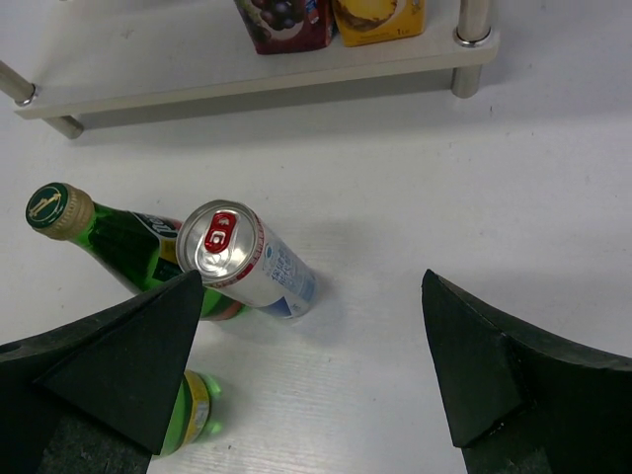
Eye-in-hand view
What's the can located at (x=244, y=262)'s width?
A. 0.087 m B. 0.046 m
B. 0.046 m
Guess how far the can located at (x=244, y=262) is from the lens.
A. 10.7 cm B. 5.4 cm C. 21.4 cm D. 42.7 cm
C. 21.4 cm
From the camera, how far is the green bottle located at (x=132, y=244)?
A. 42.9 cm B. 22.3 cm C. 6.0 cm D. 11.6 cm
B. 22.3 cm
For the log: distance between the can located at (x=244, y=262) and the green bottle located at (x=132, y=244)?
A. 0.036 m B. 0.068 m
B. 0.068 m
